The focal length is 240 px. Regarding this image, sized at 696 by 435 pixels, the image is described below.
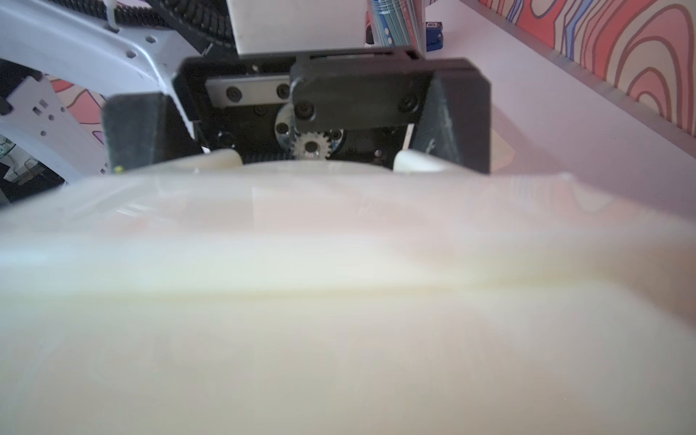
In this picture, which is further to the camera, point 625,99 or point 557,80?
point 557,80

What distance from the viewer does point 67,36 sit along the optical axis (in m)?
0.17

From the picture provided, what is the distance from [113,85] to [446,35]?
0.58 m

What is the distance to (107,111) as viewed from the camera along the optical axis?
7.0 cm

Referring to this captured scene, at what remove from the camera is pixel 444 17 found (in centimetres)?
54.4

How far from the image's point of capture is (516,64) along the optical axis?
1.378 ft

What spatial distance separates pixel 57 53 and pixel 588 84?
60.9 centimetres

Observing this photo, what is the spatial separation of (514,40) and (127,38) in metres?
0.57

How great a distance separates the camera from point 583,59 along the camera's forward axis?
369 millimetres

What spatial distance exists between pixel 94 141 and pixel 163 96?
14.34 inches

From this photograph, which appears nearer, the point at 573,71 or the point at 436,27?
the point at 573,71

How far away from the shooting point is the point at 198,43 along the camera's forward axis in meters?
0.16

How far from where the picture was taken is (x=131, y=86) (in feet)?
0.62

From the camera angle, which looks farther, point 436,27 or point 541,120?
point 436,27

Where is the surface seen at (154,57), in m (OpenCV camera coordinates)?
(-0.132, -0.106, 0.175)

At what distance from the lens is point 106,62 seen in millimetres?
177

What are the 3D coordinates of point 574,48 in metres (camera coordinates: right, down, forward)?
(0.365, -0.243, 0.378)

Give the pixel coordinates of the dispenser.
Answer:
[339,301]
